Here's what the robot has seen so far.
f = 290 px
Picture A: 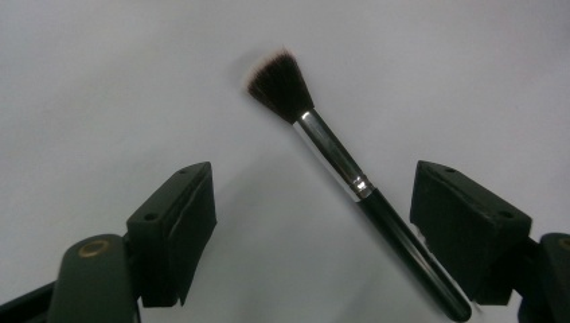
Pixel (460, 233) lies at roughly three inches from the camera.
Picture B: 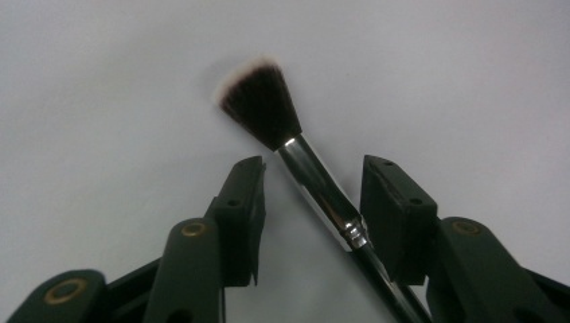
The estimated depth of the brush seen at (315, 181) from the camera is four inches.
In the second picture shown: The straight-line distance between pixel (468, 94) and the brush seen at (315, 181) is three inches.
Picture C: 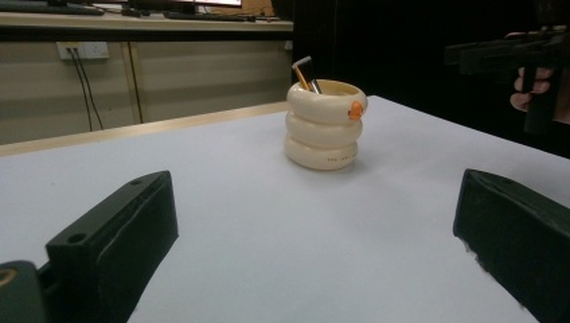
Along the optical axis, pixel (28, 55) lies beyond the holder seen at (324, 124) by thirty inches.
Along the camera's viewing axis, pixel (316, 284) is nine inches out.
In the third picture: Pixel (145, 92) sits fifty-seven inches from the camera.
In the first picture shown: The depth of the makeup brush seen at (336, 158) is five inches.
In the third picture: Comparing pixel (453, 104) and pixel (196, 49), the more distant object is pixel (196, 49).
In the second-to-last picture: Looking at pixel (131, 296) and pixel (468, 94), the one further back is pixel (468, 94).
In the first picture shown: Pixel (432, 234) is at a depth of four inches.
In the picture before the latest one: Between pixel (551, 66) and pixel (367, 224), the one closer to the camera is pixel (367, 224).
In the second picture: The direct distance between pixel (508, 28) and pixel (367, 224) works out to five inches.
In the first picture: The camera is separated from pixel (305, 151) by five inches.
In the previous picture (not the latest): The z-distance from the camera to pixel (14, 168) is four inches.
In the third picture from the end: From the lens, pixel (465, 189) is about three inches away.
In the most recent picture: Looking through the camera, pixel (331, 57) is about sixty-one inches away.
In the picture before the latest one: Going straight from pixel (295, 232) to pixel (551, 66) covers six inches.
